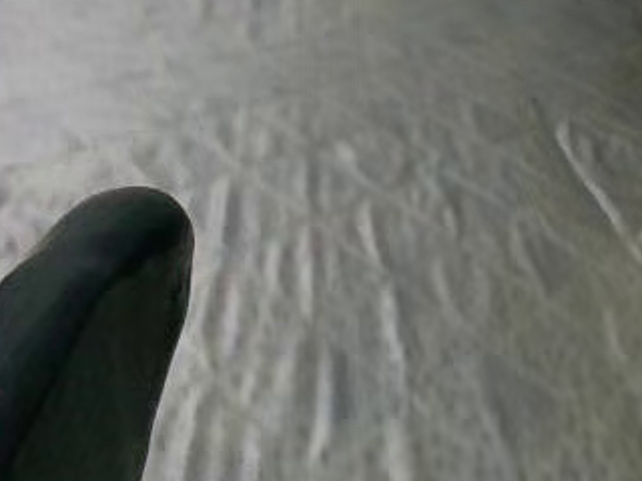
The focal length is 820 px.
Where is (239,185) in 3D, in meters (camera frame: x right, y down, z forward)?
(-0.072, -0.051, 0.758)

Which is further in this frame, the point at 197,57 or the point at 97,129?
the point at 197,57

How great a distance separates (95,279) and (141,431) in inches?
0.86

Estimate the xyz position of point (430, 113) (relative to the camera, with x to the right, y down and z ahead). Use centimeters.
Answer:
(13.0, -15.0, 94.5)

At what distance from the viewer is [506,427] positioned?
587 mm

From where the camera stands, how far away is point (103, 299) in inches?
3.06

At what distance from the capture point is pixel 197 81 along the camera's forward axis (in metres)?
0.90

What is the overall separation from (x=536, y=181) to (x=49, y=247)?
82.8 cm

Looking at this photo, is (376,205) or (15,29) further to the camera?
(15,29)

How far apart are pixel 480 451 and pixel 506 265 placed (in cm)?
22.4

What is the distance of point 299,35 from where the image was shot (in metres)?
1.04

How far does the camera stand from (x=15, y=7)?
954 mm

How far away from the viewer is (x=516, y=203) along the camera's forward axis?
82.8 cm

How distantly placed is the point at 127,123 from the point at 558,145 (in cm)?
49.0

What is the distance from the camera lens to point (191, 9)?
104.1cm

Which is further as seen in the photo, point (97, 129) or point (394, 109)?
point (394, 109)

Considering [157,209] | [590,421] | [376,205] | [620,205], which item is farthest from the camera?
[620,205]

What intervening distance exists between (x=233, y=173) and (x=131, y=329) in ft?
2.29

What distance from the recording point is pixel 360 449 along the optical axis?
0.55 m

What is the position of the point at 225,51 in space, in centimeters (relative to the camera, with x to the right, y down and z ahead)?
(-11.0, -22.4, 96.4)

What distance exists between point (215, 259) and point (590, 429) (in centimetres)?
32.0

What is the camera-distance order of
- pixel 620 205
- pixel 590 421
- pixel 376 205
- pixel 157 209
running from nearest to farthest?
pixel 157 209
pixel 590 421
pixel 376 205
pixel 620 205

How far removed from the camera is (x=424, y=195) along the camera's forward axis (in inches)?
31.71
